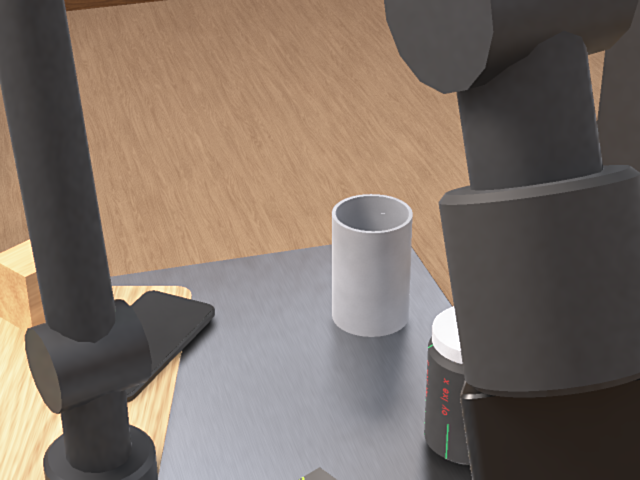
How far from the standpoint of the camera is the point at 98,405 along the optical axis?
899mm

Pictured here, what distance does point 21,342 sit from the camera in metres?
1.132

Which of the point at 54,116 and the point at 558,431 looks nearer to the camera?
the point at 558,431

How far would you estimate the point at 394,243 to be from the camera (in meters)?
1.100

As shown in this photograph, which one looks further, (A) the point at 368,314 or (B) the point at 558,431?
(A) the point at 368,314

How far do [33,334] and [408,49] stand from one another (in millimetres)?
490

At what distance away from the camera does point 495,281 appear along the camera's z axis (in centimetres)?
44.7

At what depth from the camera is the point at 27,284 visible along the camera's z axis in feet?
3.654

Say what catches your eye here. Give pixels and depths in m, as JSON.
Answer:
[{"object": "mug", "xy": [371, 264], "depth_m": 1.104}]

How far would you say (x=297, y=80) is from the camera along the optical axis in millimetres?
3670

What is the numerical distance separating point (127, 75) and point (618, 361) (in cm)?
337.0

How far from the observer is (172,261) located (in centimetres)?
280.5

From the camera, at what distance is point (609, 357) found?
0.442 m

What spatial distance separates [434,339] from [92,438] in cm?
25.9

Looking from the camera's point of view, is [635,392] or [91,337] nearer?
[635,392]

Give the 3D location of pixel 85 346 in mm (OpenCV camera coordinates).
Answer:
(-159, 72, 874)

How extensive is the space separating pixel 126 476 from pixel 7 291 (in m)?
0.285

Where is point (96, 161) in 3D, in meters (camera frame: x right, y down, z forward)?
(-0.560, -0.197, 3.229)
